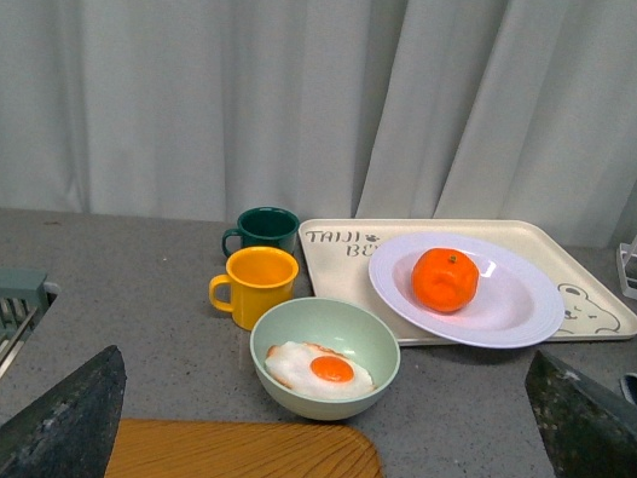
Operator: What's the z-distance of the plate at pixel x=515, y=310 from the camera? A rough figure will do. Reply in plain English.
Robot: From the viewpoint of this photo, the plate at pixel x=515, y=310 is 58 cm away.
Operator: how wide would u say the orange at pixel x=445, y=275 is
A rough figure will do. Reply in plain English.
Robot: The true width of the orange at pixel x=445, y=275 is 7 cm.
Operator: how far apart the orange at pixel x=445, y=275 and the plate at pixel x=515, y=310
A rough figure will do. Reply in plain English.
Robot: A straight line from the orange at pixel x=445, y=275 to the plate at pixel x=515, y=310 would be 11 cm long.
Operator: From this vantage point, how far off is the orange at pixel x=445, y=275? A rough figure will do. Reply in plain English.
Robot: The estimated depth of the orange at pixel x=445, y=275 from the camera is 54 cm.
